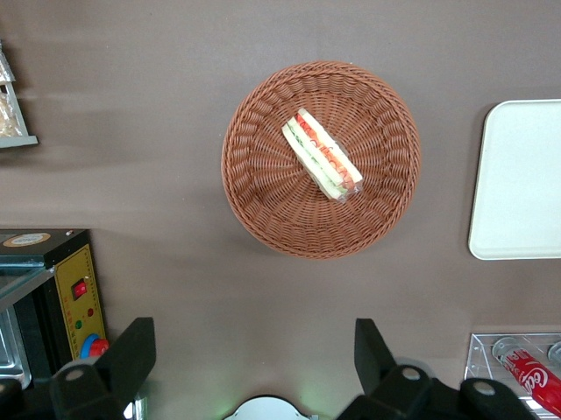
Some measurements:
How much more remote from the camera is the spot at column 266, row 374 than the spot at column 426, row 107? No need to be exact. Don't use digits. Fifteen centimetres.
Is the spot at column 159, row 261 nearer to the camera than the spot at column 81, row 59, or the other way round? The spot at column 81, row 59.
How much extra distance from the camera does the spot at column 351, row 340 have compared with the spot at column 359, row 340? No need to be exact. Don't use digits. Fifty-two centimetres.
Report the depth value at the spot at column 466, row 120. No need to be exact. Don't use digits. Fifty-three centimetres.
